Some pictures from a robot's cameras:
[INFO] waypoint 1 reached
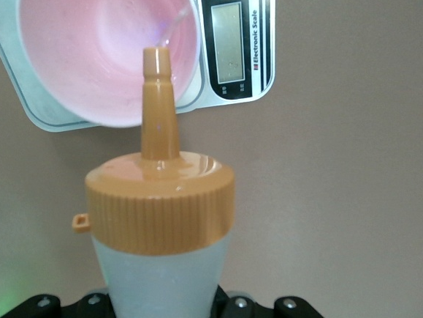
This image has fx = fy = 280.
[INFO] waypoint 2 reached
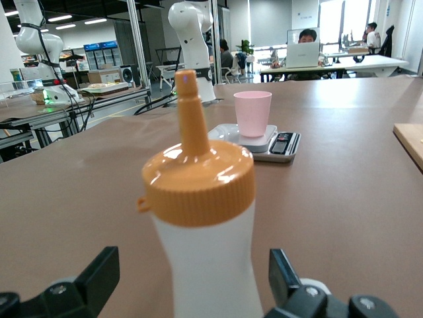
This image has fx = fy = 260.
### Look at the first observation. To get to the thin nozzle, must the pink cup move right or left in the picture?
Right.

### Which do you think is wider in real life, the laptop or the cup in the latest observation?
The laptop.

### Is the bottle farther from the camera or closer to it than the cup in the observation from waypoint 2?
Closer.

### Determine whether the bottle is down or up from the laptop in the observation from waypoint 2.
Down.

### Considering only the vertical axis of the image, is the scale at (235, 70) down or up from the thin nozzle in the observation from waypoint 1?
Up.

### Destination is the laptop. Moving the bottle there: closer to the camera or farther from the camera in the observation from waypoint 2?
Farther.

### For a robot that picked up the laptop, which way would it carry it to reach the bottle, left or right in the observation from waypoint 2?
Left.

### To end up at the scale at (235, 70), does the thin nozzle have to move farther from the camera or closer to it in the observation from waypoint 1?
Farther.

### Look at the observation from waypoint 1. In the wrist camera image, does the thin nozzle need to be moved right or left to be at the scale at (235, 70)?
Right.

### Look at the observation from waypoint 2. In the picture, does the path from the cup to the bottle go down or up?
Down.

